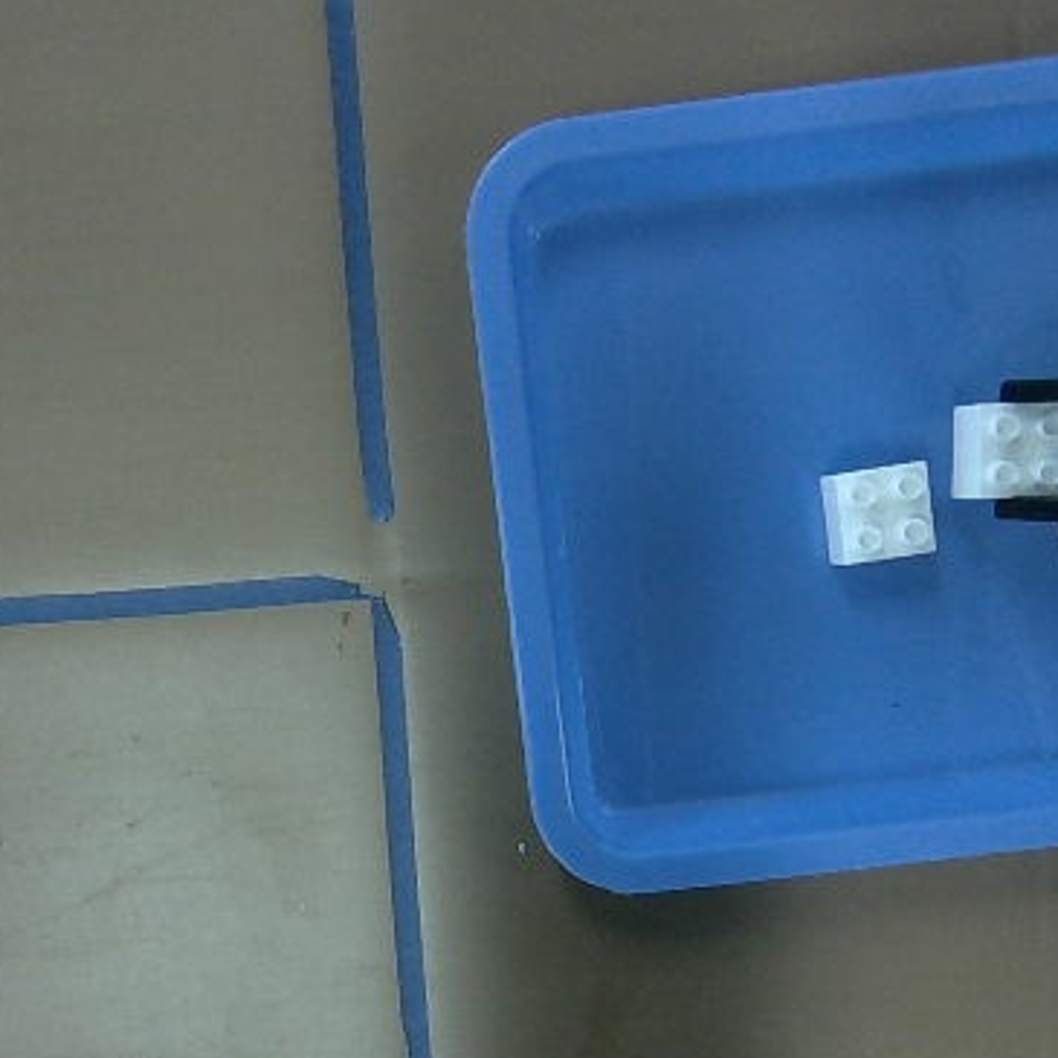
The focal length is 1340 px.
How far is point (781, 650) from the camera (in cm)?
49.5
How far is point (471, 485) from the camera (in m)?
0.492
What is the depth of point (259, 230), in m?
0.484
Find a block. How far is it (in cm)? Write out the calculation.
Position in the image: (879, 517)
Opposite edges: (827, 520), (931, 507)
Size in pixels = sqrt((931 - 827)^2 + (520 - 507)^2) = 105 px
Actual size ≈ 3.6 cm
Distance = focal length * actual size / size in pixels = 1340 * 3.6 / 105 = 45.9 cm
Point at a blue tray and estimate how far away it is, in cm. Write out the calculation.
Position in the image: (740, 300)
Opposite edges: (860, 86), (955, 857)
Size in pixels = sqrt((955 - 860)^2 + (857 - 86)^2) = 777 px
Actual size ≈ 26.3 cm
Distance = focal length * actual size / size in pixels = 1340 * 26.3 / 777 = 45.4 cm
